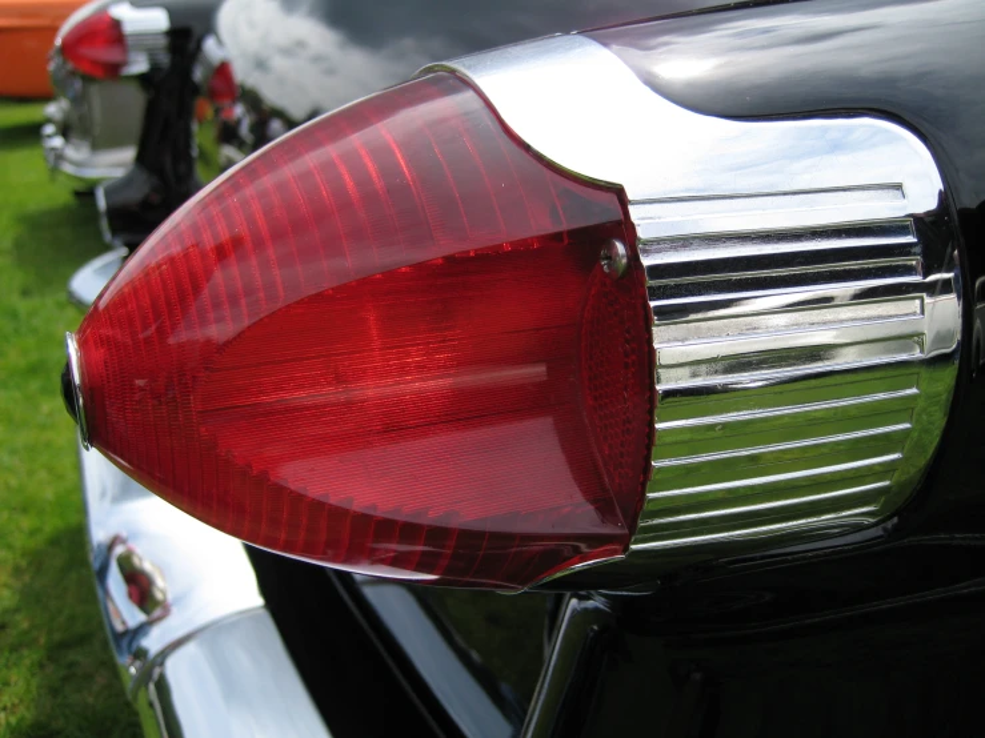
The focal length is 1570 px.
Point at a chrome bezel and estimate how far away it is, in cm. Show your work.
Position in the image: (725, 247)
Endpoints: (573, 35), (917, 482)
Size in the image = sqrt((917 - 573)^2 + (482 - 35)^2) = 564 px
True size: about 16.0 cm
Distance = focal length * true size / size in the image = 1570 * 16.0 / 564 = 44.5 cm
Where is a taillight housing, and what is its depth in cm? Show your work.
Position in the image: (389, 349)
Endpoints: (81, 325), (649, 373)
Size in the image = sqrt((649 - 81)^2 + (373 - 325)^2) = 570 px
True size: about 16.9 cm
Distance = focal length * true size / size in the image = 1570 * 16.9 / 570 = 46.5 cm
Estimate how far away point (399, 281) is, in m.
0.456
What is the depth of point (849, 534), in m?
0.483
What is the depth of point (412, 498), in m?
0.469
